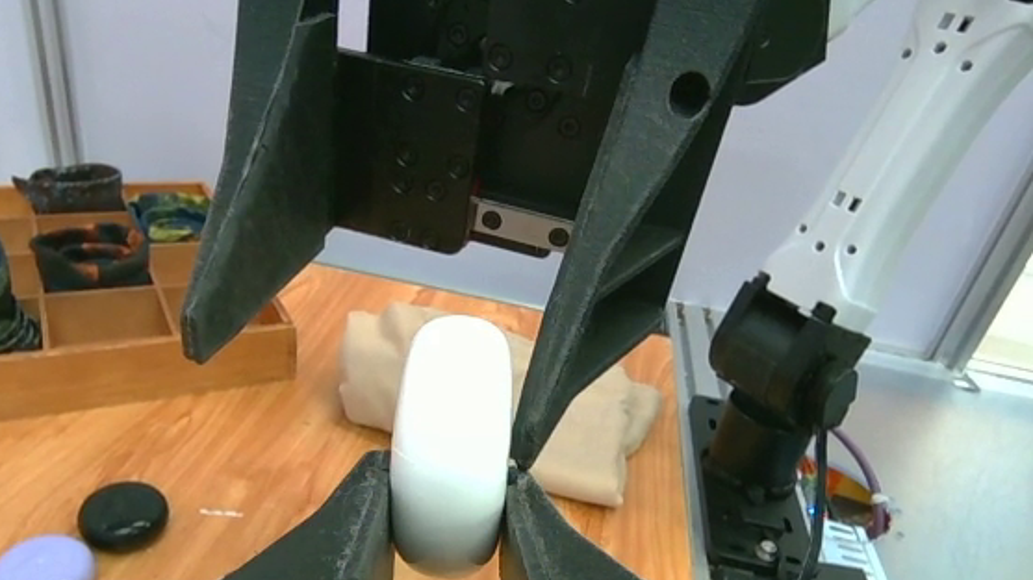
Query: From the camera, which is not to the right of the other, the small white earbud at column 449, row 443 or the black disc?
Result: the black disc
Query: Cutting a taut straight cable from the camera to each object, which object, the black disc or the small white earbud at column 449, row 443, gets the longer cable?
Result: the black disc
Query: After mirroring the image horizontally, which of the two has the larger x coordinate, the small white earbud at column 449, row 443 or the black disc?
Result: the black disc
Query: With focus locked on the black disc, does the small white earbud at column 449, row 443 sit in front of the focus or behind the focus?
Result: in front of the focus
